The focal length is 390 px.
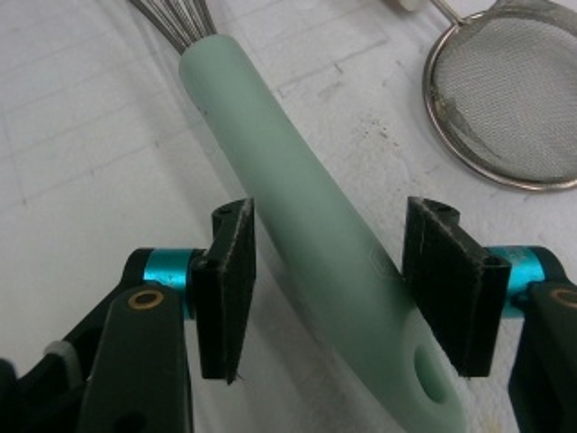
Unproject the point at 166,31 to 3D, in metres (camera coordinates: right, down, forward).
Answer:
(-0.048, -0.073, 0.154)

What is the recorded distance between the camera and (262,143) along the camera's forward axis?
4.36 inches

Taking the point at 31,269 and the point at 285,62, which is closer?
the point at 31,269

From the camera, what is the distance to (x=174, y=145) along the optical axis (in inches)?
5.39

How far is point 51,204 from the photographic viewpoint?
0.13m

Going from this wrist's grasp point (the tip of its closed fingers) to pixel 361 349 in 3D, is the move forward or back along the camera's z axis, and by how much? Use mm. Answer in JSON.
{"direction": "back", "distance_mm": 31}

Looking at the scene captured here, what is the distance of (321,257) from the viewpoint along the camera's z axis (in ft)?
0.29

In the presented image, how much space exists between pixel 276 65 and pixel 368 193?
0.06 metres

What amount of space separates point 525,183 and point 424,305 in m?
0.07

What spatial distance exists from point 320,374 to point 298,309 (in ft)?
0.06

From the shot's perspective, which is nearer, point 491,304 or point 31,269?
point 491,304

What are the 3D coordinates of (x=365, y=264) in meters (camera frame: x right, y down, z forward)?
(0.017, 0.010, 0.085)

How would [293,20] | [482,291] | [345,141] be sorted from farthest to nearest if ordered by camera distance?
[293,20]
[345,141]
[482,291]

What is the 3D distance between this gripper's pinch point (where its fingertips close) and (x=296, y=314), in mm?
23

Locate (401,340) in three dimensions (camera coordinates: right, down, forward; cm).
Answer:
(2.3, 2.5, 8.0)

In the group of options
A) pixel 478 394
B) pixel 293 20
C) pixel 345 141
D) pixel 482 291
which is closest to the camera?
pixel 482 291

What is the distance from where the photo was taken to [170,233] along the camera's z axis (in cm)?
12.5

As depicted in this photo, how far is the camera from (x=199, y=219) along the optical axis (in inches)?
4.97

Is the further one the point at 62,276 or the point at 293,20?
the point at 293,20

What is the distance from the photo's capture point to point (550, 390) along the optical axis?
2.24 inches

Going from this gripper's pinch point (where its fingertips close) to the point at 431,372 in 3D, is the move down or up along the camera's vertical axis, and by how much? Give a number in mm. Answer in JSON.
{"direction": "down", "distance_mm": 27}

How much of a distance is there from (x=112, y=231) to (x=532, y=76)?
15.5 centimetres

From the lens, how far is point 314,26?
153 millimetres

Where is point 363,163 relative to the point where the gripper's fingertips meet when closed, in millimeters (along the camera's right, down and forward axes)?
(15, -24, 18)

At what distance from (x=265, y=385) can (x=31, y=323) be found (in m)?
0.07

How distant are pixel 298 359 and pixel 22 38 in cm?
16.6

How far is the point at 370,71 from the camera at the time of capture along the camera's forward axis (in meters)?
0.14
